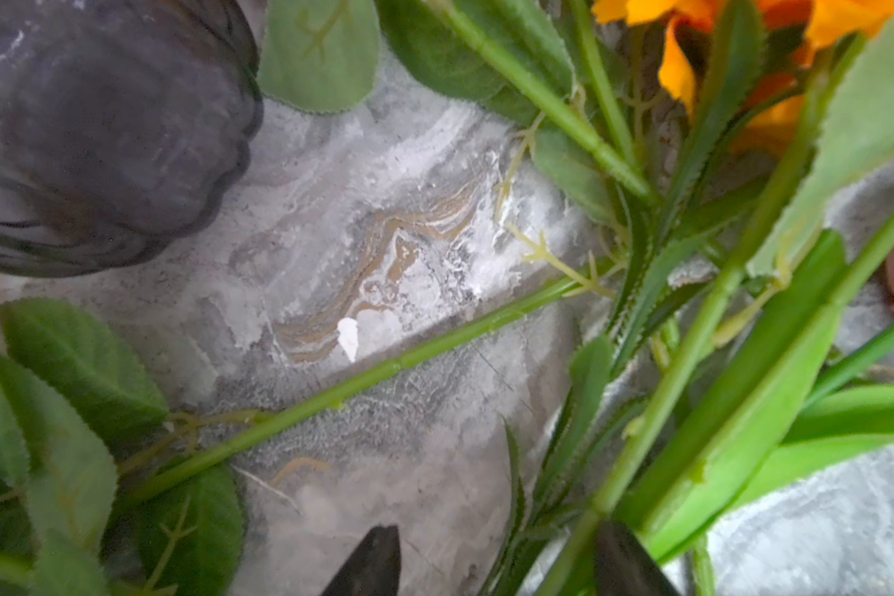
Query: Which gripper side, right or left, should face away from the dark purple vase at x=94, y=113 for a sideways push, as the camera sees it?
Result: right
Query: With the camera held level facing south, which way from centre lies the dark purple vase at x=94, y=113, west or east?
Result: east
